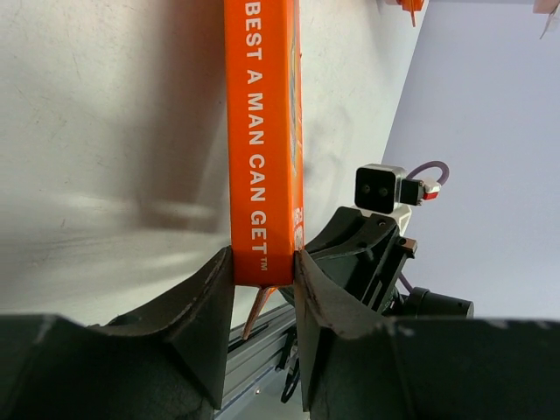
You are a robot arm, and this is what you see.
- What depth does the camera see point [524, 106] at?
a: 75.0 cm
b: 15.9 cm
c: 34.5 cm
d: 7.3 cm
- a: 75.0 cm
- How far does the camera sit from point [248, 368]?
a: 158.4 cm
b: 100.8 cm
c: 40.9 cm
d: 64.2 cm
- c: 40.9 cm
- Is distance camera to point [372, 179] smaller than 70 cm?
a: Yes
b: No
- a: Yes
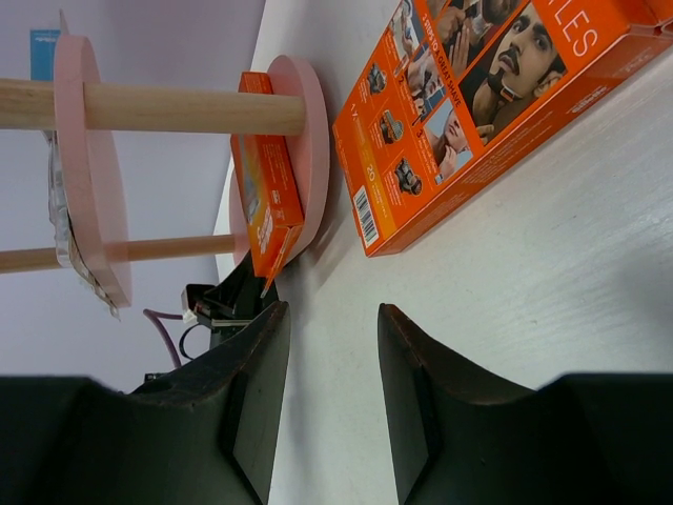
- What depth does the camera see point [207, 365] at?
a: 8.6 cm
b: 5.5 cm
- a: 8.6 cm
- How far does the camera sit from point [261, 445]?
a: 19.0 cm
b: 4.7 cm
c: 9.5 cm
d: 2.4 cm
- c: 9.5 cm
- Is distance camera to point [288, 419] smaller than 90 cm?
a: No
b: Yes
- b: Yes
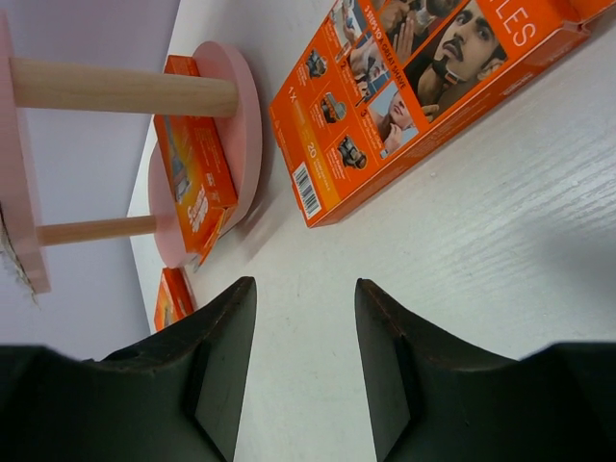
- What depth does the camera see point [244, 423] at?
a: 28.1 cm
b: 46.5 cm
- b: 46.5 cm
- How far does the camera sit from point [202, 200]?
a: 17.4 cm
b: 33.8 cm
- b: 33.8 cm
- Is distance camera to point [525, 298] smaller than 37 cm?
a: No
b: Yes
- b: Yes
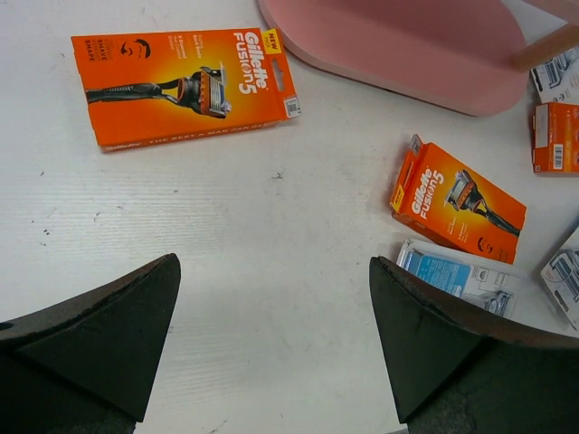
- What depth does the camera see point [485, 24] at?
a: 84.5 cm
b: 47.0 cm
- b: 47.0 cm
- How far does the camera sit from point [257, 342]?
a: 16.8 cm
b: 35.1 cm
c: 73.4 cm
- b: 35.1 cm
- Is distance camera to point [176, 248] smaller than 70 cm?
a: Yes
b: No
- a: Yes
